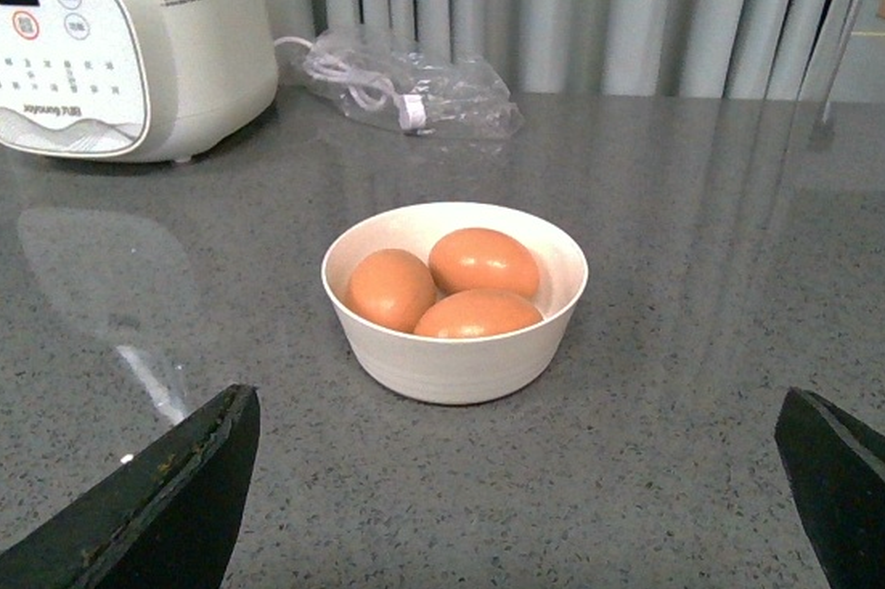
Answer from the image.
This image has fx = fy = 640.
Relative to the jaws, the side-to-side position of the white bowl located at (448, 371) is 1.1 cm to the left.
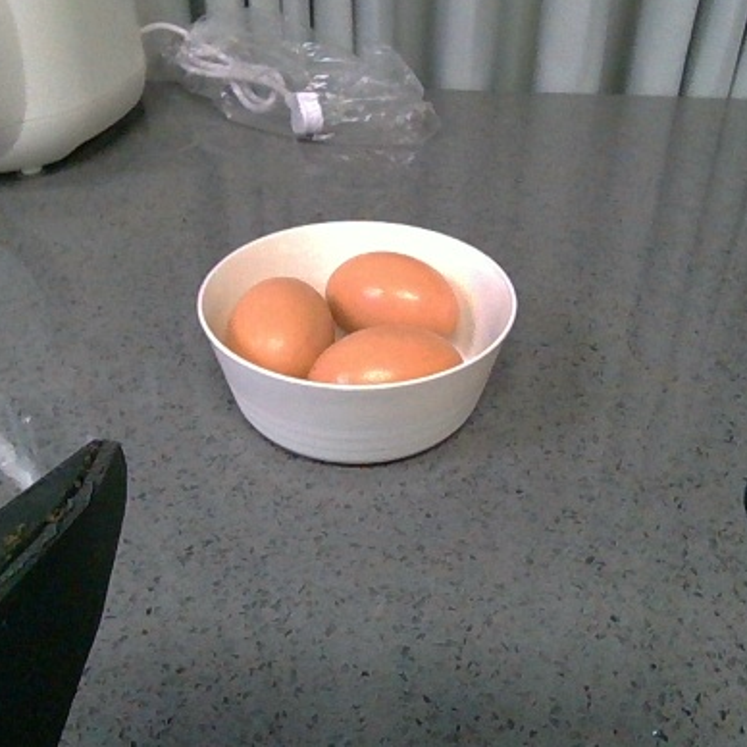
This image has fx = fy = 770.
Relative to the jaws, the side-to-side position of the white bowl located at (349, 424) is 1.2 cm to the left.
